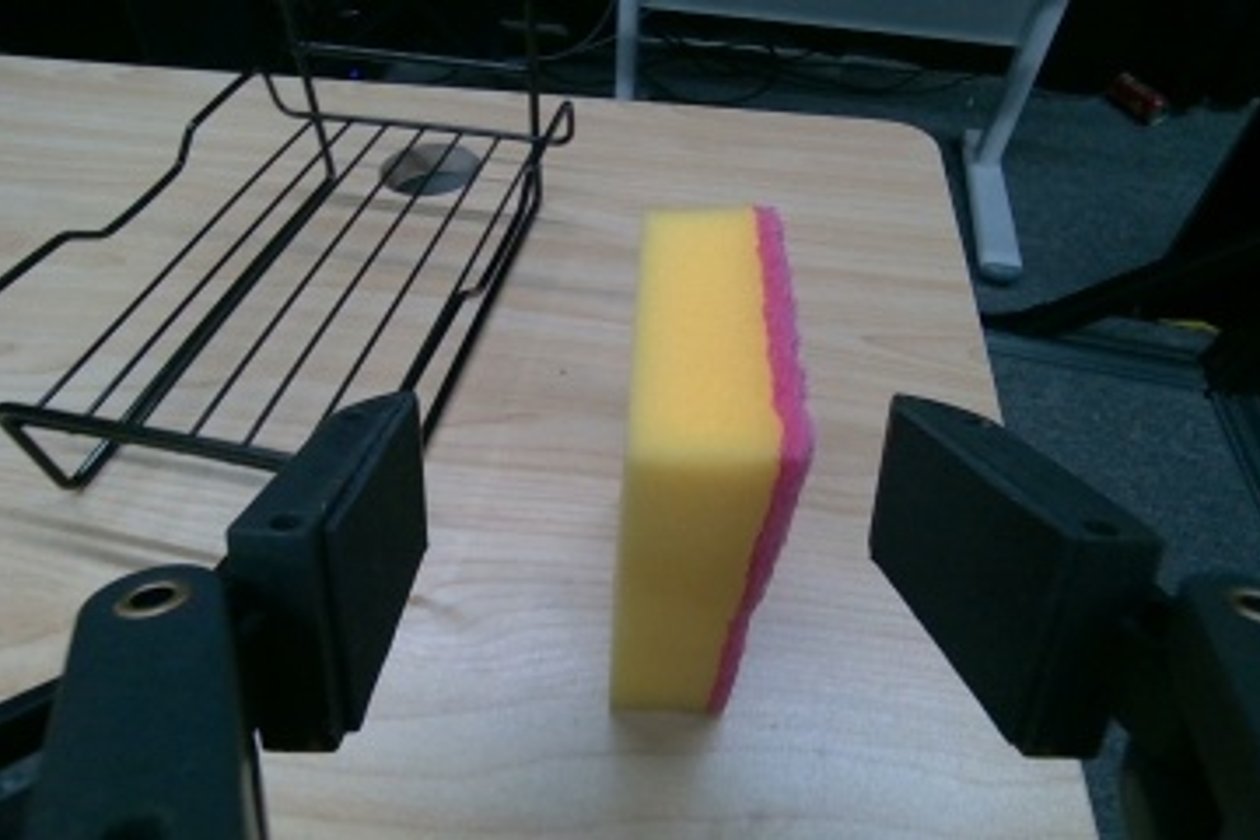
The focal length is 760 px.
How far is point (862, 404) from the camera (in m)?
0.27
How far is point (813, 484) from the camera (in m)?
0.25
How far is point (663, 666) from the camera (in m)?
0.18
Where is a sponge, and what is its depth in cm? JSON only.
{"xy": [719, 449], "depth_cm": 11.9}
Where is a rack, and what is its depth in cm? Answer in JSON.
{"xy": [292, 302], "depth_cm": 31.3}
